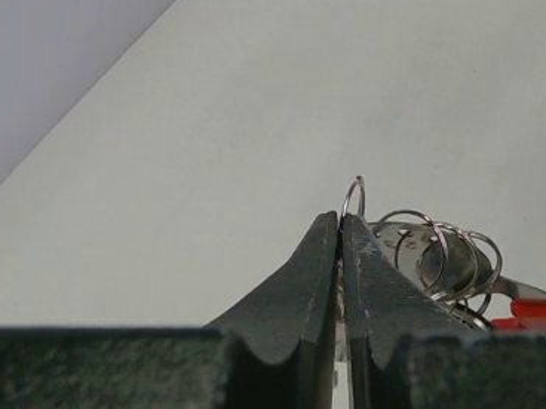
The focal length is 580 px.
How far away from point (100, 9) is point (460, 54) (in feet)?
1.429

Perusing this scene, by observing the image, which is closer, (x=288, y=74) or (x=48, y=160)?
(x=288, y=74)

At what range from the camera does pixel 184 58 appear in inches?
26.97

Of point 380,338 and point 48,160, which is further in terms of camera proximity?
point 48,160

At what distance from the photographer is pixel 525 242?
0.393 meters

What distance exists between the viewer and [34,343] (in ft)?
0.120

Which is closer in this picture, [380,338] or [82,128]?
[380,338]

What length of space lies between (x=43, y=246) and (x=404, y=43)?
406 millimetres

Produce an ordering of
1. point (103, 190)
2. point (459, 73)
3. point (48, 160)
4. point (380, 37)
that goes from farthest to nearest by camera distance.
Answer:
point (48, 160)
point (103, 190)
point (380, 37)
point (459, 73)

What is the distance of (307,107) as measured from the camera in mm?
557

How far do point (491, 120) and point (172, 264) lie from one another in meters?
0.297

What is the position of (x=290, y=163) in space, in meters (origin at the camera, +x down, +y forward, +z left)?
(-0.037, 0.528, -0.016)

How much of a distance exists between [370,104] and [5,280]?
0.390 m

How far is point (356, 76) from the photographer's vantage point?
1.807 ft

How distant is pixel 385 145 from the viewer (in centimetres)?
49.2

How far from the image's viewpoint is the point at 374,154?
1.614 feet

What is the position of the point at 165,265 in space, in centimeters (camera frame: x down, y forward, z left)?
(5.2, 52.5, 9.1)

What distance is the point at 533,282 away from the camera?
37.7 cm

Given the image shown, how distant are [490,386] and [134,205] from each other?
0.570 meters

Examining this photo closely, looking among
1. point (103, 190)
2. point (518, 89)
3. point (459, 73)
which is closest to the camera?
point (518, 89)

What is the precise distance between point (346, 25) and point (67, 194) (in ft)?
1.117

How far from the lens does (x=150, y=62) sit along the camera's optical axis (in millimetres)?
708

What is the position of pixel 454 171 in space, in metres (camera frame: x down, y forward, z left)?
(-0.026, 0.449, -0.144)
